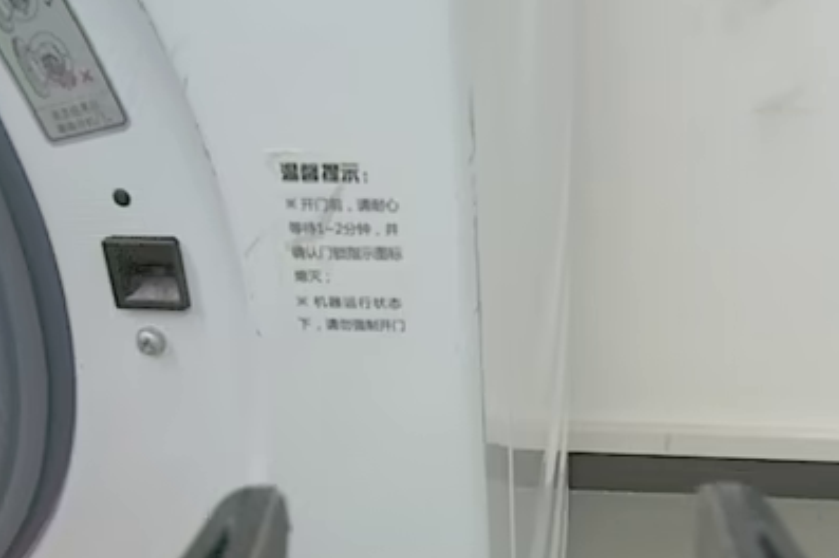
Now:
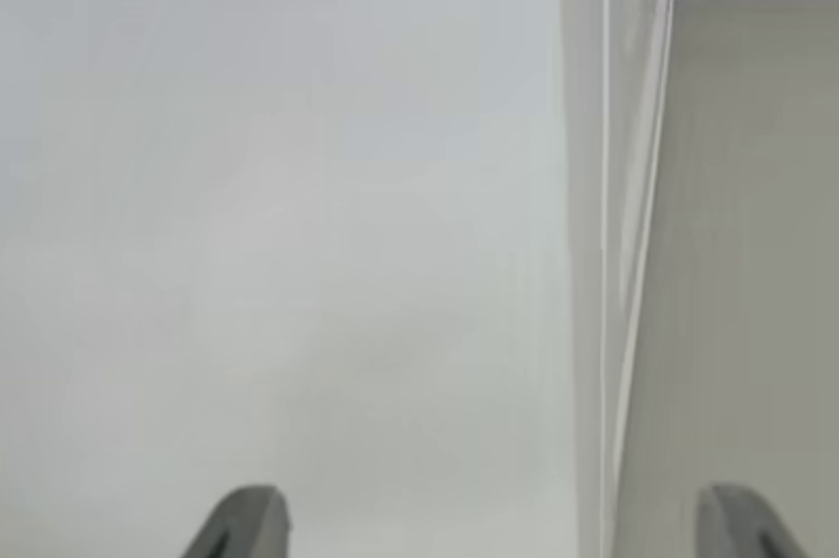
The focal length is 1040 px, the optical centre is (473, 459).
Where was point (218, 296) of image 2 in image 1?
out of view
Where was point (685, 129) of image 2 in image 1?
out of view
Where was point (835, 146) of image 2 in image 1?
out of view
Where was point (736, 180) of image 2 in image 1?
out of view
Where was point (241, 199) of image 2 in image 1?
out of view
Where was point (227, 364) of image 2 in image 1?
out of view
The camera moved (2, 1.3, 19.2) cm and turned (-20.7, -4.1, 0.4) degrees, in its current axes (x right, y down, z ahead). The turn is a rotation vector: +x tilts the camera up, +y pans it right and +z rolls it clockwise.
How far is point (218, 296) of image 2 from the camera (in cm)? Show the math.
In image 1: out of view, so can't triangulate
Depth ≈ 22.1 cm
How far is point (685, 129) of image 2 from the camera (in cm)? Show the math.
In image 1: out of view, so can't triangulate
Depth ≈ 68.2 cm
